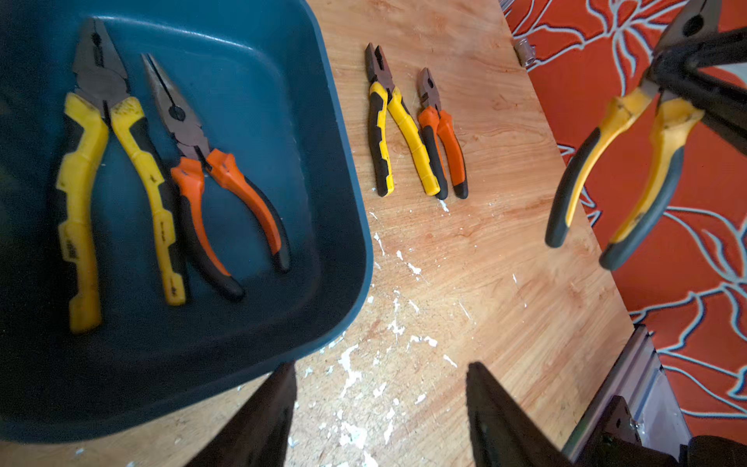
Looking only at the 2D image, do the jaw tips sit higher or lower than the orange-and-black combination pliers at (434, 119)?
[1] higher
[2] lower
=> 2
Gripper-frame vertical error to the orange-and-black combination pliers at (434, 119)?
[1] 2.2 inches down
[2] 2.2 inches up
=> 2
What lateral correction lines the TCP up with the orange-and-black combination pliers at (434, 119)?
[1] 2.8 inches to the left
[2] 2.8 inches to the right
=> 2
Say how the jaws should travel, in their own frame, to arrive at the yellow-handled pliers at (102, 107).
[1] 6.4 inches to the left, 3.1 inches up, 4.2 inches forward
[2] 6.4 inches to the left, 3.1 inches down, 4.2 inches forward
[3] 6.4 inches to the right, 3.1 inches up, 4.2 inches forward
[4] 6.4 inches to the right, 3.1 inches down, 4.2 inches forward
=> 1
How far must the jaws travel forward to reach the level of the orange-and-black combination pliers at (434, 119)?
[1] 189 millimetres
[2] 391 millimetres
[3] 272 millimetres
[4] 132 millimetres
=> 3
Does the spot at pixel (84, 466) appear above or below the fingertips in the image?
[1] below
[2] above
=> 1
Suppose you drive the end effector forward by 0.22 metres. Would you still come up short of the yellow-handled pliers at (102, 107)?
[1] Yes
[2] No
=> 2
